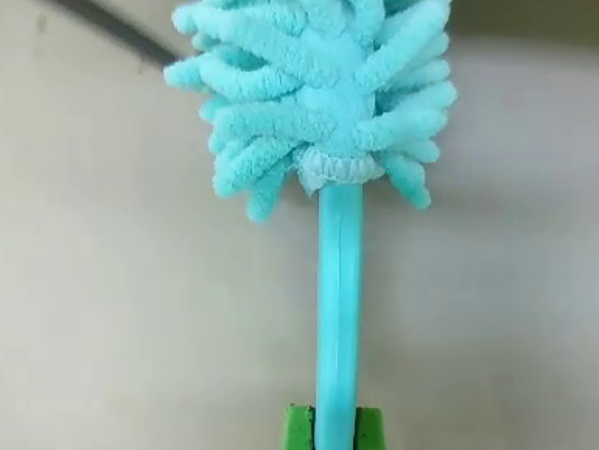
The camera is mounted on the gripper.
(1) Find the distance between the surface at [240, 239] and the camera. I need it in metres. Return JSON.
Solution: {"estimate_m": 0.206}
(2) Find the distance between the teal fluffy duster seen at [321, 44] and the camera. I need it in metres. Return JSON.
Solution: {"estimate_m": 0.121}
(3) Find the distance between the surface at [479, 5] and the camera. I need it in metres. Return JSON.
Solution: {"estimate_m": 0.176}
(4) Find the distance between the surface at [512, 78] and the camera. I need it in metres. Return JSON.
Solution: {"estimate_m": 0.174}
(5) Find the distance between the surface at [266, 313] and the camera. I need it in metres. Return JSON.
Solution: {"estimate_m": 0.202}
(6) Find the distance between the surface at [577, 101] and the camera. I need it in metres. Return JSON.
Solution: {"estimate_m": 0.166}
